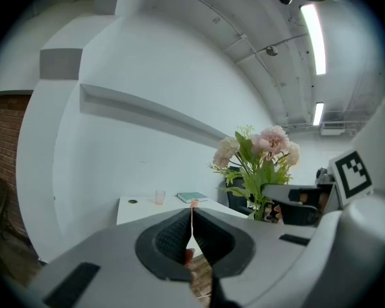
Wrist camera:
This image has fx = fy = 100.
A string stretched from the flowers at (258, 154) to point (197, 177) would measure 927 mm.
From the camera, point (204, 141) is more distant than the flowers at (258, 154) by 968 mm.
Relative to the camera, point (129, 144) sits at a depth of 683 mm.
Between point (197, 177) and point (130, 119), the one closer to the camera is point (130, 119).
Taking depth into account, point (130, 119) and point (204, 141) are 792 mm apart.
